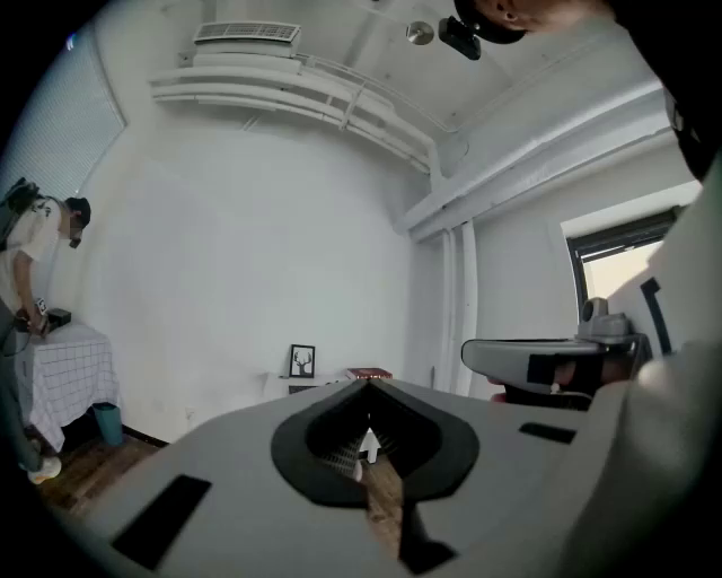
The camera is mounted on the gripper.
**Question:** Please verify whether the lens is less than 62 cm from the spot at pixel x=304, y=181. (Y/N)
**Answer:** N

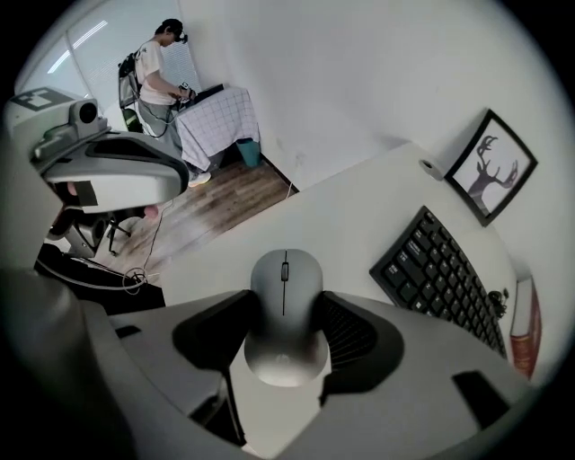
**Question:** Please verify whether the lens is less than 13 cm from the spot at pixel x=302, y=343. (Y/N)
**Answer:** Y

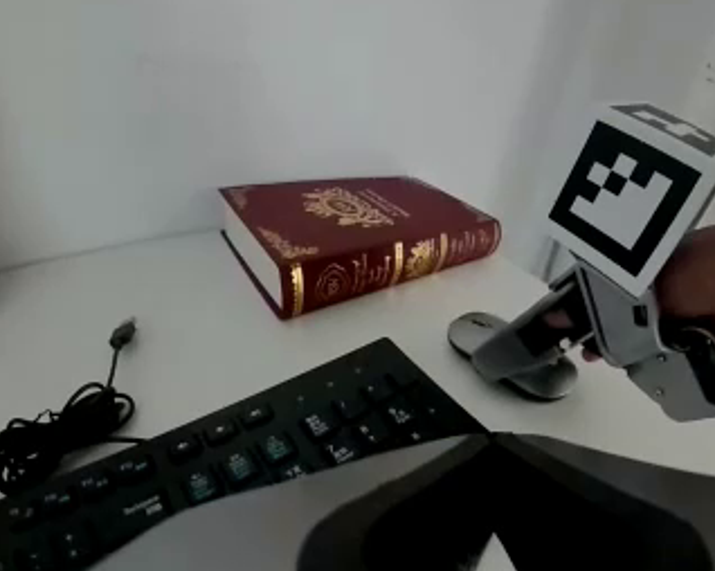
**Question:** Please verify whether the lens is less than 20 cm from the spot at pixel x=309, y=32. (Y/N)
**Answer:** N

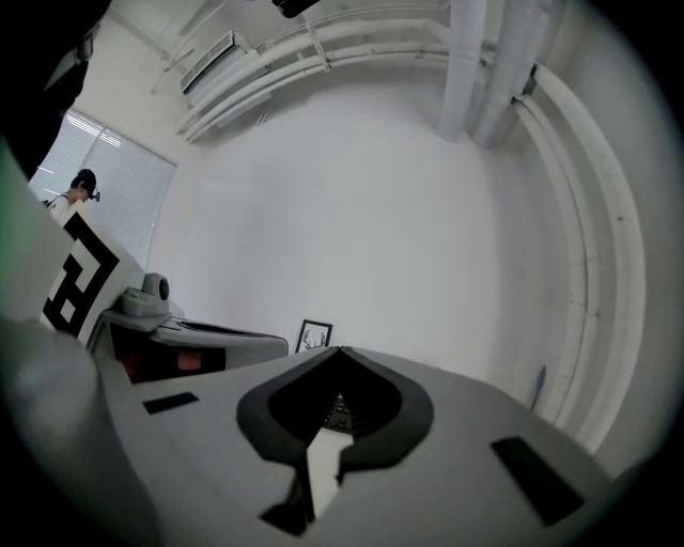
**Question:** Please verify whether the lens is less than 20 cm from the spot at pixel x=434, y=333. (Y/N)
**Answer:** N

